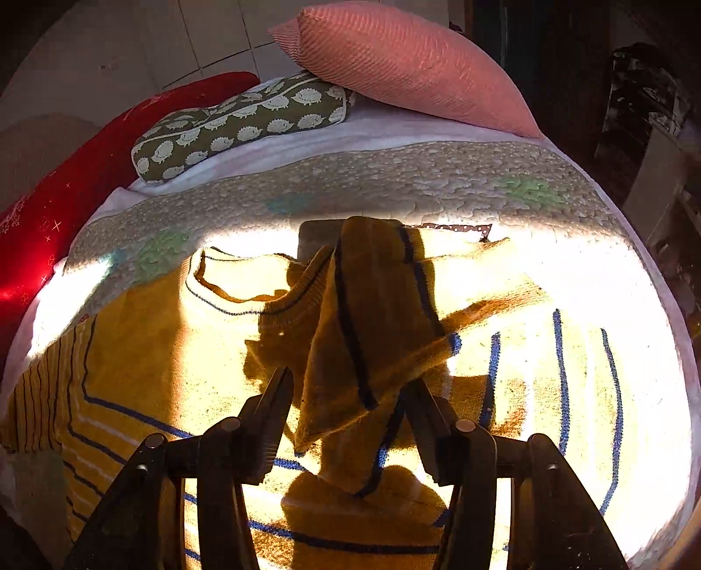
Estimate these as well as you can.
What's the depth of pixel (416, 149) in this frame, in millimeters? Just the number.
275
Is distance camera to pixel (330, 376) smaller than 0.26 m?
Yes.
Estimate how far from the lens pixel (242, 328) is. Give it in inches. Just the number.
6.6
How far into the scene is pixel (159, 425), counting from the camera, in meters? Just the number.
0.132
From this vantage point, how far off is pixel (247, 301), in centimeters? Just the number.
17.8
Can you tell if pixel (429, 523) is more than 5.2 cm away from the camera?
Yes.
